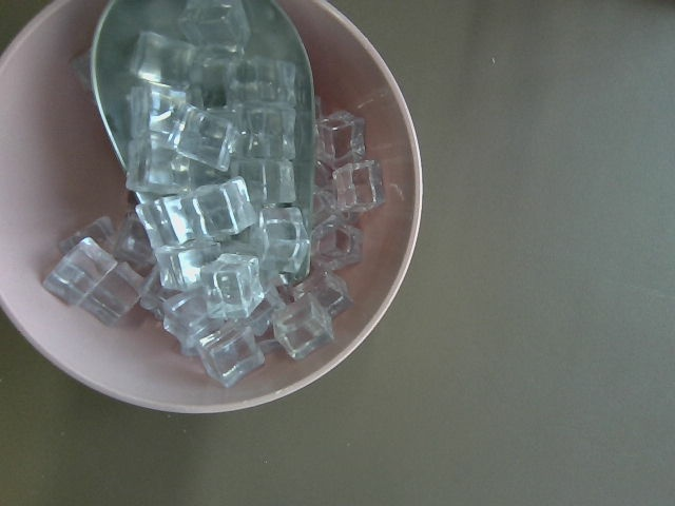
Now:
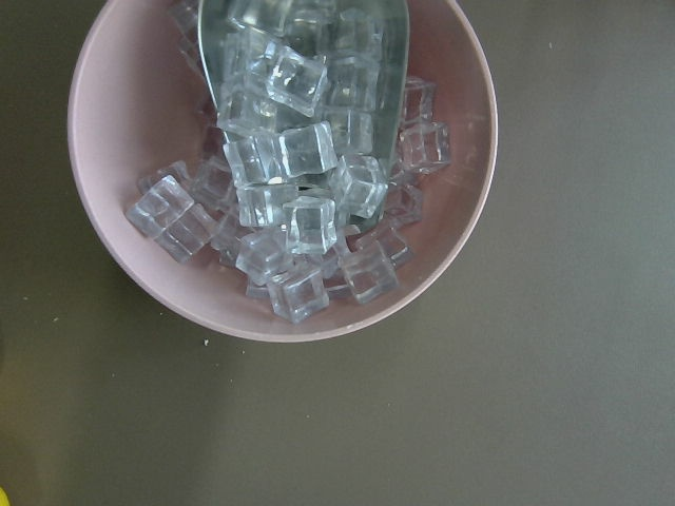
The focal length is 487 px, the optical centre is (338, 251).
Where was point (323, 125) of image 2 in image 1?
[236, 182]
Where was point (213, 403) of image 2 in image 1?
[168, 455]
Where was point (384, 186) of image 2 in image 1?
[305, 241]
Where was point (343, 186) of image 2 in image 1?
[264, 243]
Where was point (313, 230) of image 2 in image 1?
[235, 291]
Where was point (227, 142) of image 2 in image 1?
[140, 203]
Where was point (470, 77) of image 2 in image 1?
[392, 116]
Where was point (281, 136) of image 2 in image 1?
[193, 196]
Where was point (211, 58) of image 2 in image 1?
[114, 116]
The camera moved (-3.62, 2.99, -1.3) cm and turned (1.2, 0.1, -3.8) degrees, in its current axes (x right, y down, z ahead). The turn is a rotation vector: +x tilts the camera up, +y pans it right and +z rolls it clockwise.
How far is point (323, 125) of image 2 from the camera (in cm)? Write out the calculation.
Match in image 1: (236, 182)
Lens distortion: small
Without the rotation = (236, 182) rotated by (-1.2, -0.1, 3.8) degrees = (240, 186)
Disparity in x = 240 − 323 = -83 px
Pixels from centre = 240 − 338 = -98 px
Depth = (focal length × move right − pixels from centre × move ahead) / disparity = (487 × (-3.62) − (-98) × (-1.3)) / (-83) = (-1762.94 − 127.4) / (-83) = -1890.34 / (-83) = 22.8 cm
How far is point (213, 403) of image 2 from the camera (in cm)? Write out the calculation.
Match in image 1: (168, 455)
Lens distortion: small
Without the rotation = (168, 455) rotated by (-1.2, -0.1, 3.8) degrees = (152, 455)
Disparity in x = 152 − 213 = -61 px
Pixels from centre = 152 − 338 = -186 px
Depth = (focal length × move right − pixels from centre × move ahead) / disparity = (487 × (-3.62) − (-186) × (-1.3)) / (-61) = (-1762.94 − 241.8) / (-61) = -2004.74 / (-61) = 32.9 cm
